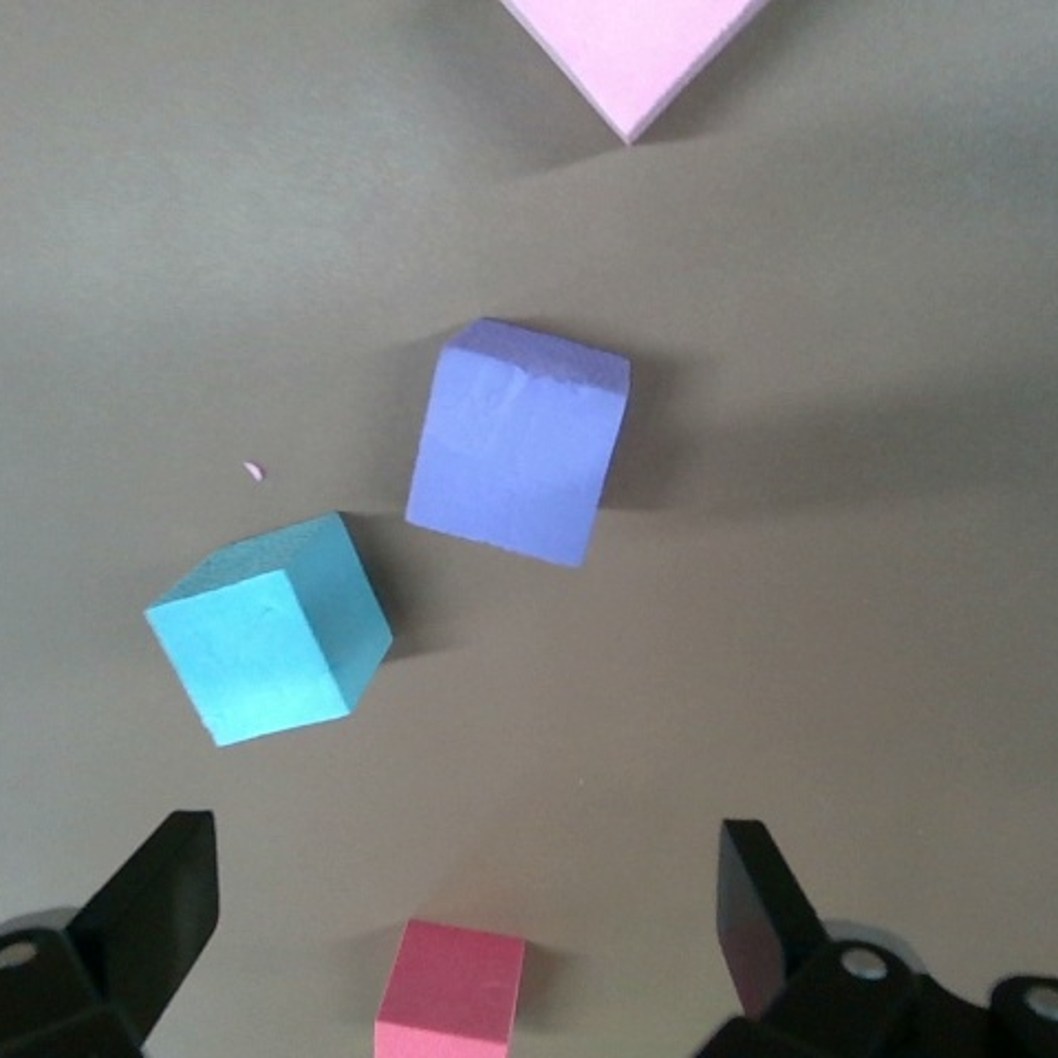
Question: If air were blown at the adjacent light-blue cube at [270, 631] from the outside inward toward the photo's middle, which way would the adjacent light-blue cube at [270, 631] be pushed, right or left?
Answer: right

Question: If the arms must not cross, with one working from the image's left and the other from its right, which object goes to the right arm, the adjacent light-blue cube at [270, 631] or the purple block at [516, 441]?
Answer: the purple block

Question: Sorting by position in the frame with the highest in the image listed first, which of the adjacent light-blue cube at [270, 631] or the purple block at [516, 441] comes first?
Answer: the purple block

